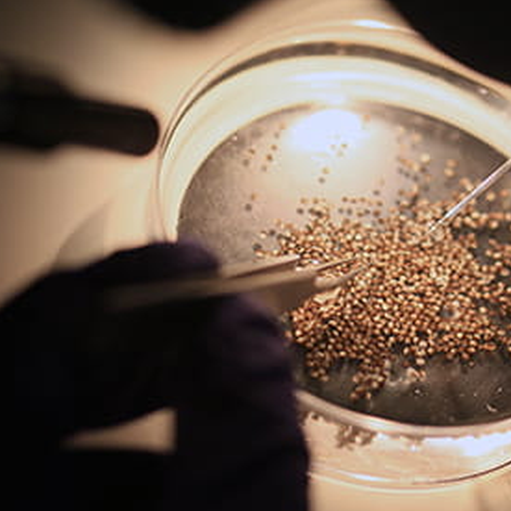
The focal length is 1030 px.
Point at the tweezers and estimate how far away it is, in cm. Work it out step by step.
Location: (236, 280)
Edges: (104, 297), (363, 267)
Apparent size = sqrt((363 - 104)^2 + (297 - 267)^2) = 261 px
True size: about 4.2 cm
Depth = focal length * true size / apparent size = 1030 * 4.2 / 261 = 16.6 cm
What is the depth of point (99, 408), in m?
0.161
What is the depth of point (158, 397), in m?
0.166
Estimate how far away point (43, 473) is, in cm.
15.1
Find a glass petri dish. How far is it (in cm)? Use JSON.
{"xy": [391, 176], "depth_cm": 22.2}
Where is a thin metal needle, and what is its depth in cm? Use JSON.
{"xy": [474, 193], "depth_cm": 22.0}
